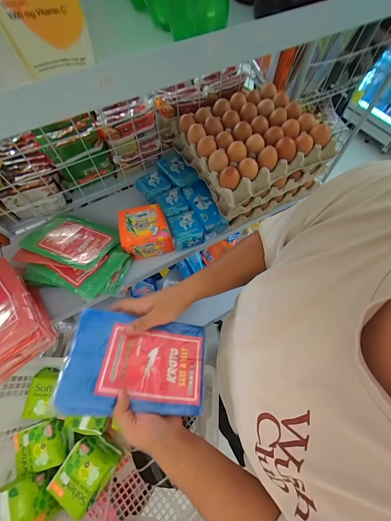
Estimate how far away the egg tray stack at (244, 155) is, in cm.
58.0
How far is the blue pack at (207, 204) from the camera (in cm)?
58.3
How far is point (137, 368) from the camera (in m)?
0.34
